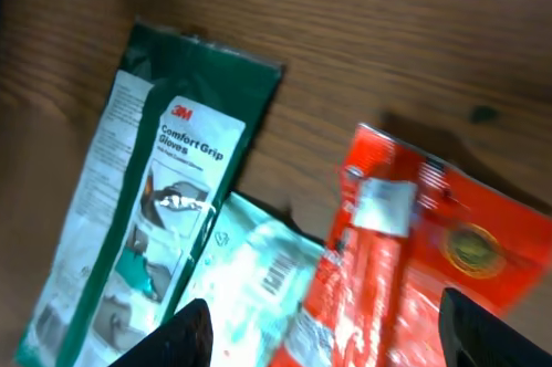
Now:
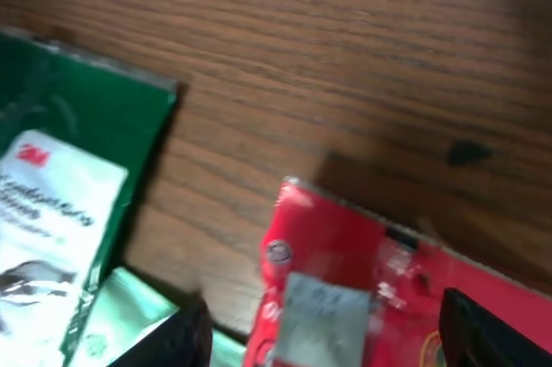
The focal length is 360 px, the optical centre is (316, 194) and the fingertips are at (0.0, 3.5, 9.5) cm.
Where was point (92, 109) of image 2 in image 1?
[221, 82]
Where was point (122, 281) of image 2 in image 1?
[236, 200]
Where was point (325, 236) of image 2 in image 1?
[384, 161]
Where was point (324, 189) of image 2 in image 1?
[384, 131]
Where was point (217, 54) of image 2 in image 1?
[309, 45]
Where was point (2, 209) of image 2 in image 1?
[163, 147]
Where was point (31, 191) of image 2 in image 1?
[181, 136]
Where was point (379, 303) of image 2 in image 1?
[419, 205]
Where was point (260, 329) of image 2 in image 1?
[340, 218]
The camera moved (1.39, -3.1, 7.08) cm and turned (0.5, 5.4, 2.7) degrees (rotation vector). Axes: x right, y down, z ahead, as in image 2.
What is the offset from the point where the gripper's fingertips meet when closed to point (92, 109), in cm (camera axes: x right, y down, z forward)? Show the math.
Same point in image 1: (221, 82)
Lens distortion: small
Without the rotation = (221, 82) rotated by (-0.5, -5.4, -2.7) degrees = (179, 88)
Disparity in x = 179 − 92 = 87 px
Pixels from centre = 179 − 316 = -137 px
Depth = (focal length × move right − pixels from centre × move ahead) ÷ disparity = (360 × 1.39 − (-137) × 7.08) ÷ 87 = (500.4 − (-969.96)) ÷ 87 = 1470.36 ÷ 87 = 16.9 cm
Right of the camera = (x − centre x) × depth ÷ focal length = (92 − 316) × 16.9 ÷ 360 = -10.5 cm
Down from the camera = (y − centre y) × depth ÷ focal length = (109 − 194) × 16.9 ÷ 360 = -4.0 cm
Offset = (right, down, depth) − fingertips = (-10.5, -4.0, 16.9) − (0.0, 3.5, 9.5) = (-10.5, -7.5, 7.4) cm
Would closing now pinch that exact spot? no
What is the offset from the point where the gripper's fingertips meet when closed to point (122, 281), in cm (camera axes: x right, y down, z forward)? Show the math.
Same point in image 1: (236, 200)
Lens distortion: small
Without the rotation = (236, 200) rotated by (-0.5, -5.4, -2.7) degrees = (200, 208)
Disparity in x = 200 − 122 = 78 px
Pixels from centre = 200 − 316 = -116 px
Depth = (focal length × move right − pixels from centre × move ahead) ÷ disparity = (360 × 1.39 − (-116) × 7.08) ÷ 78 = (500.4 − (-821.28)) ÷ 78 = 1321.68 ÷ 78 = 16.9 cm
Right of the camera = (x − centre x) × depth ÷ focal length = (122 − 316) × 16.9 ÷ 360 = -9.1 cm
Down from the camera = (y − centre y) × depth ÷ focal length = (281 − 194) × 16.9 ÷ 360 = 4.1 cm
Offset = (right, down, depth) − fingertips = (-9.1, 4.1, 16.9) − (0.0, 3.5, 9.5) = (-9.1, 0.6, 7.4) cm
Would closing now pinch that exact spot? no
